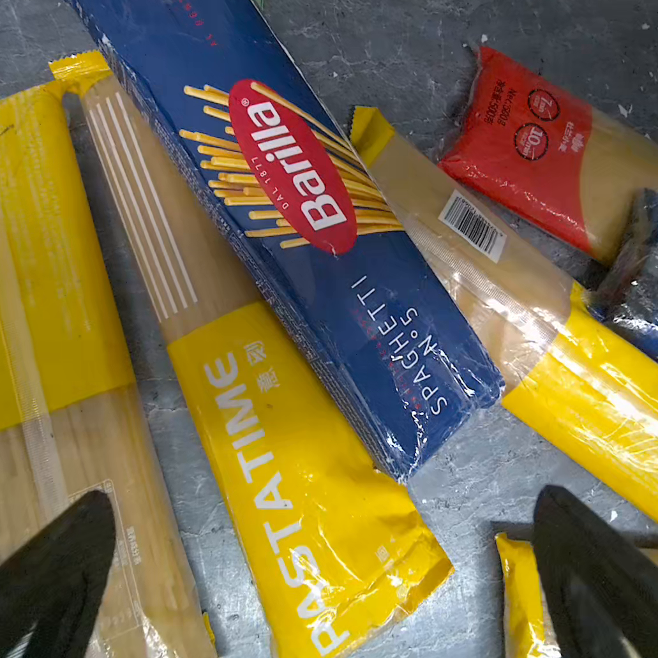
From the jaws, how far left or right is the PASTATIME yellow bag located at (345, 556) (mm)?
Roughly 10mm right.
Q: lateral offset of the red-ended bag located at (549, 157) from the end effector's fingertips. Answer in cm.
13.5cm right or so.
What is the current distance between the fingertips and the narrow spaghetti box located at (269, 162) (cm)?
That's about 13.7cm.
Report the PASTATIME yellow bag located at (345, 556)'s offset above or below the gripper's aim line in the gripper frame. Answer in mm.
Shift 101mm down.
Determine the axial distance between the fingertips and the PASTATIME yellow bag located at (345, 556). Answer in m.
0.055m ahead.
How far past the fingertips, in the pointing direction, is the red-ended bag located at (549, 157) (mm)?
Estimated 191mm.
